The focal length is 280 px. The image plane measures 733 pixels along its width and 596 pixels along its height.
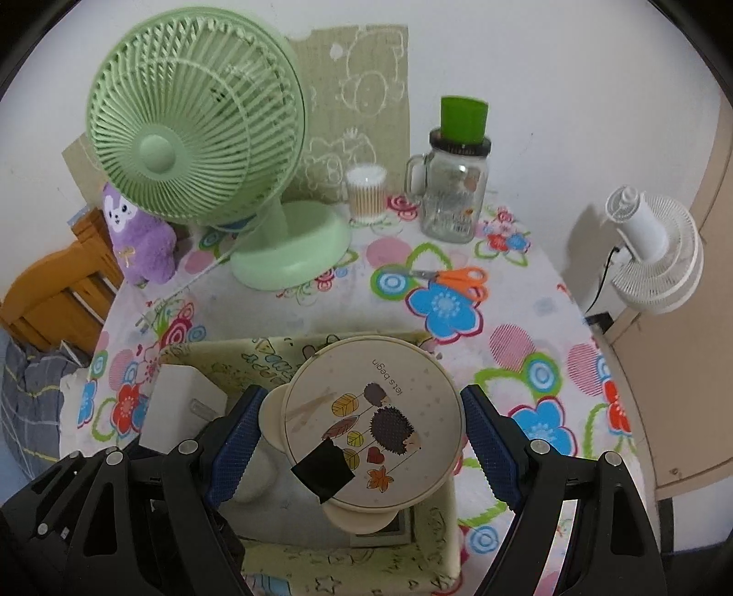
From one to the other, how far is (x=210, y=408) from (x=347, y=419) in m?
0.074

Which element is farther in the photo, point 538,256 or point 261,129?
point 538,256

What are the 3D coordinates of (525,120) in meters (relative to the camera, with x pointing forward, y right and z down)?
(0.334, 0.271, -0.326)

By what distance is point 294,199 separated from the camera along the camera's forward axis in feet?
1.401

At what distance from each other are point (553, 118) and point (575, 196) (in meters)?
0.214

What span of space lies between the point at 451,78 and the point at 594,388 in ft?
1.445

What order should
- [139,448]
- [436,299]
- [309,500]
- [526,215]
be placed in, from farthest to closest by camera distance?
[526,215]
[436,299]
[309,500]
[139,448]

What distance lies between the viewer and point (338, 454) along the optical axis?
9.4cm

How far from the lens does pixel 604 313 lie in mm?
997

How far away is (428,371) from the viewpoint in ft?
0.380

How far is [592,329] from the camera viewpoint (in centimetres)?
102.8

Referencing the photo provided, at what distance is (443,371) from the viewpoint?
0.116 meters

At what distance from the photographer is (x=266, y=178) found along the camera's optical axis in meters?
0.197

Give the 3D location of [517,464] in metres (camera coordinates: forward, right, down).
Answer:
(0.064, 0.044, 0.043)

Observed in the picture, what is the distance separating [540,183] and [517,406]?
18.10 inches

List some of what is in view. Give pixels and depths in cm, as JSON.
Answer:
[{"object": "green cup", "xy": [463, 116], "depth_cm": 22.4}]

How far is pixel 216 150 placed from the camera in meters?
0.152

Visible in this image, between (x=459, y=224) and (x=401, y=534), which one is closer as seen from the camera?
(x=401, y=534)
